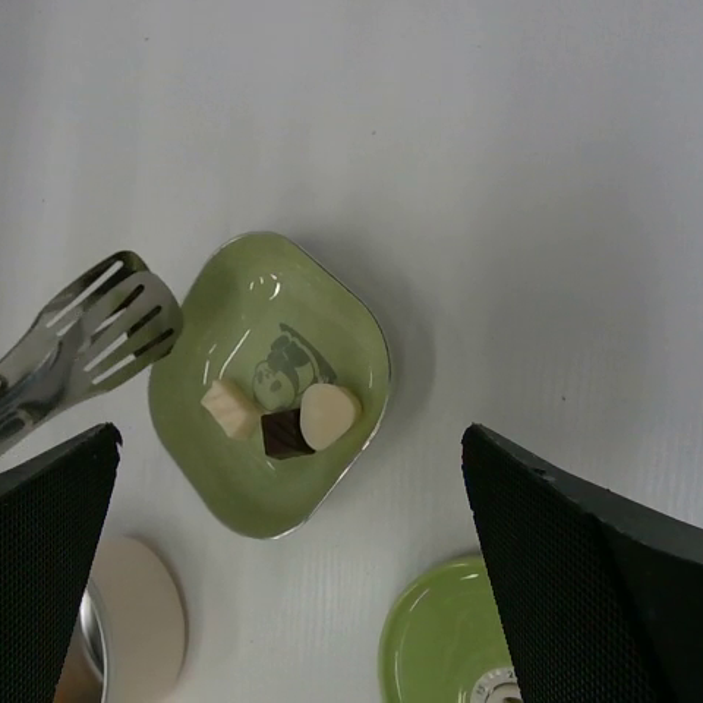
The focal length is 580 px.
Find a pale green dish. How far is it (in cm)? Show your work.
Location: (276, 328)
Opposite edges: (187, 478), (341, 286)
Size in the image = sqrt((341 - 187)^2 + (478 - 286)^2) = 246 px
Physical size: about 13.9 cm
Distance = focal length * physical size / size in the image = 580 * 13.9 / 246 = 32.8 cm
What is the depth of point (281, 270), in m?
0.323
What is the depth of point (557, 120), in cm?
26.0
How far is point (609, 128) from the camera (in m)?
0.247
